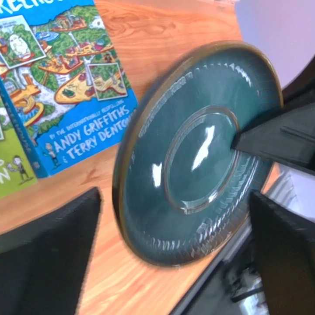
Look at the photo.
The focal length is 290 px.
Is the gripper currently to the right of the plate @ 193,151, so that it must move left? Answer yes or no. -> No.
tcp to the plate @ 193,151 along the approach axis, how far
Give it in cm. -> 3.0 cm.
